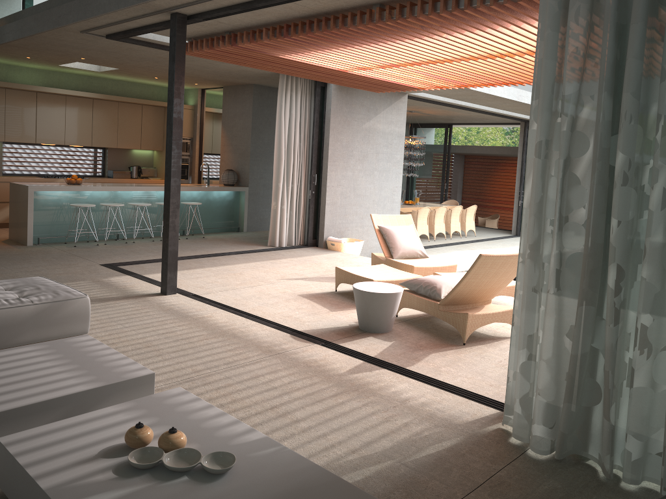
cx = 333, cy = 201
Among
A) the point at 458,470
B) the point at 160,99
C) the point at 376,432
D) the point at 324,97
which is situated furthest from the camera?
the point at 160,99

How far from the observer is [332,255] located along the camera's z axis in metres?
9.37

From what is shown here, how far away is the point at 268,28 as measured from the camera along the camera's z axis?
6.38 meters

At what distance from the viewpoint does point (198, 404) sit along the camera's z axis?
2922 mm

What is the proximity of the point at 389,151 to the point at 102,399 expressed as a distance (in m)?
8.70

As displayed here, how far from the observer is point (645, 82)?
278 cm

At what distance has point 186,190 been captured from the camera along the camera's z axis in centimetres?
1046

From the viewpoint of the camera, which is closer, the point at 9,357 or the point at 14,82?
the point at 9,357

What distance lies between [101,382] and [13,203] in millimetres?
6964

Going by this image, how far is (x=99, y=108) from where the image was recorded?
11450mm

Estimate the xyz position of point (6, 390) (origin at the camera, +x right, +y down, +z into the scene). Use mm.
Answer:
(-1677, 975, 2955)

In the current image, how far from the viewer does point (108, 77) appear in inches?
459

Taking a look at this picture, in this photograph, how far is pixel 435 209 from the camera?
15173 mm

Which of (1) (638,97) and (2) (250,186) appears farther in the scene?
(2) (250,186)

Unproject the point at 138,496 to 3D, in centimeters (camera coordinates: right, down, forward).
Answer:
(-72, 109, 212)

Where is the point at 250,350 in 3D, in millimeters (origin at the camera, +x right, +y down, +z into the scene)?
(-647, 1174, 4516)

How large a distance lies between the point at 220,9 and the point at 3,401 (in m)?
4.03

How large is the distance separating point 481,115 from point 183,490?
14.3m

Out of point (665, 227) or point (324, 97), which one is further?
point (324, 97)

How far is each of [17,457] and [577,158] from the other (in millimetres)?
3002

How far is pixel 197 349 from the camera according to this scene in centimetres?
446

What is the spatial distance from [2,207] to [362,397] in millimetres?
8863

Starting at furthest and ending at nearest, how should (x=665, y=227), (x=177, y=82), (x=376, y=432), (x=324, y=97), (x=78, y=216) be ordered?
(x=324, y=97) → (x=78, y=216) → (x=177, y=82) → (x=376, y=432) → (x=665, y=227)
